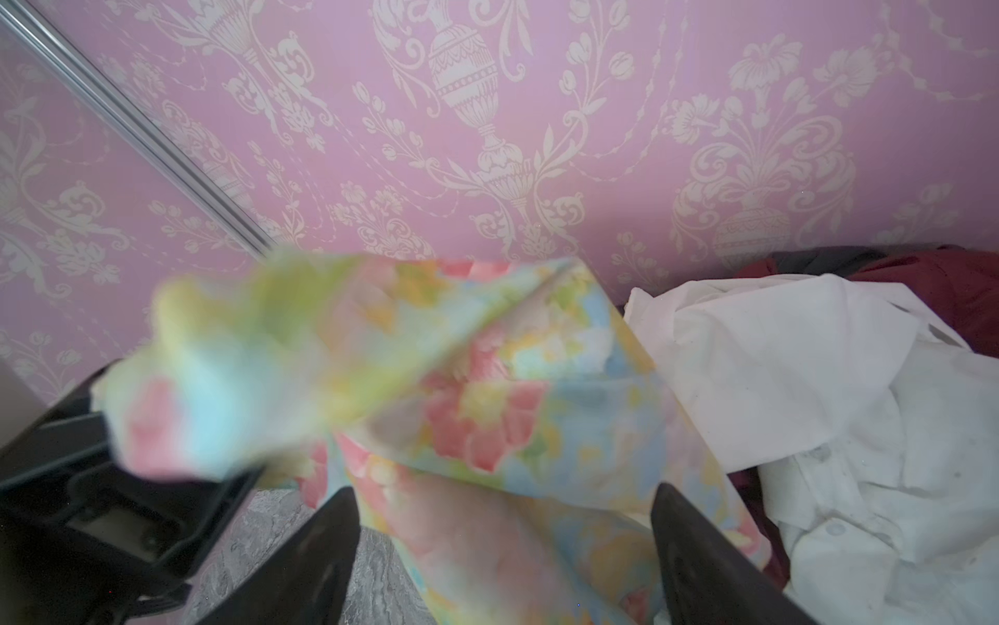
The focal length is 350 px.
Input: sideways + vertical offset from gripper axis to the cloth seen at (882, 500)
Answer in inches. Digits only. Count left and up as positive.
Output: (-10.5, -5.3)
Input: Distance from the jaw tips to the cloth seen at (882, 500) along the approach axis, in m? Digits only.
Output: 0.095
